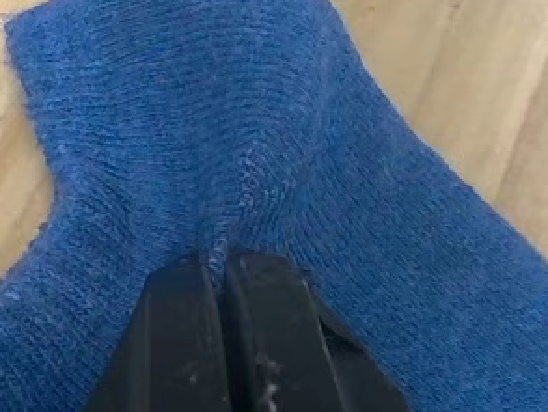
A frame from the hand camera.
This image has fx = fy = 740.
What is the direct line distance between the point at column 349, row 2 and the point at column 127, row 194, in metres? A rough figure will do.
Approximately 0.09m.

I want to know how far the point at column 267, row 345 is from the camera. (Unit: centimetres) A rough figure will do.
8cm from the camera.

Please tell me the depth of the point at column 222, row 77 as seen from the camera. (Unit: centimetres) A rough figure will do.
The camera is 12cm from the point at column 222, row 77.

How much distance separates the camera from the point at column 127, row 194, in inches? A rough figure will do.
Somewhere near 4in.

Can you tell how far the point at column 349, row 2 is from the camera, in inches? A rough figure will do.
7in.

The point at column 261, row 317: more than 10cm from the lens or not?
No.

